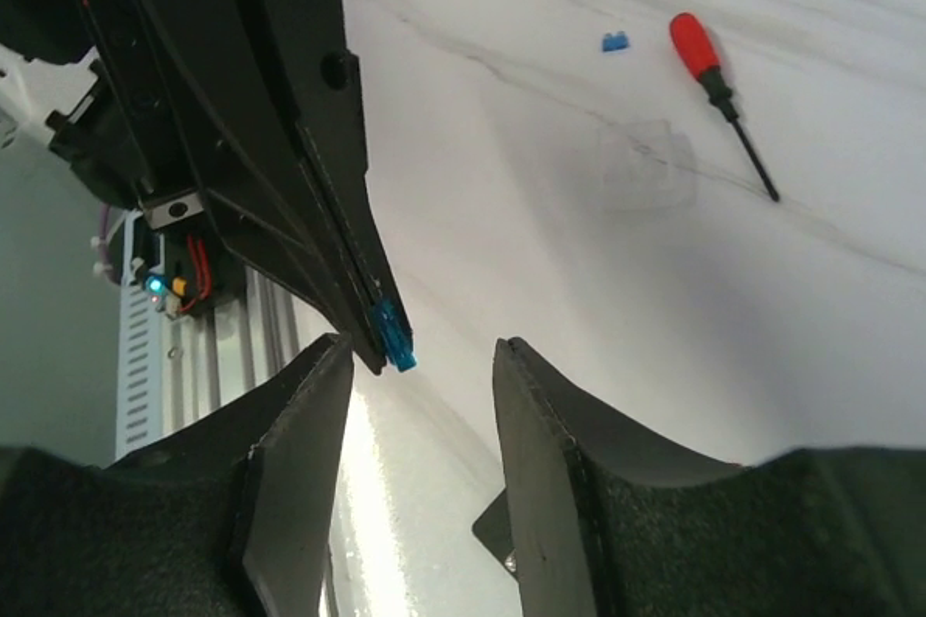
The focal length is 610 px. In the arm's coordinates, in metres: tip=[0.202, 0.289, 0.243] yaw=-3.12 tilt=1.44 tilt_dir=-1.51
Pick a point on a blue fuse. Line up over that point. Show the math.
Blue fuse: at (400, 344)
Where the gripper would land: (545, 515)
Error right in the picture ~ -0.010 m
Error up in the picture ~ 0.011 m
Picture right, in the arm's axes = (cos(yaw), sin(yaw)) = (cos(-3.12), sin(-3.12)) = (-1.000, -0.022)
Picture up, in the arm's axes = (-sin(yaw), cos(yaw)) = (0.022, -1.000)
Move = error right * picture right + error up * picture up = -0.010 * (-1.000, -0.022) + 0.011 * (0.022, -1.000) = (0.010, -0.011) m
Goal = tip + move = (0.202, 0.289) + (0.010, -0.011) = (0.212, 0.278) m
Distance to move = sqrt(0.010**2 + (-0.011)**2) = 0.015 m
Lined up before moving (within 0.02 m)? 0.015 < 0.02, so yes
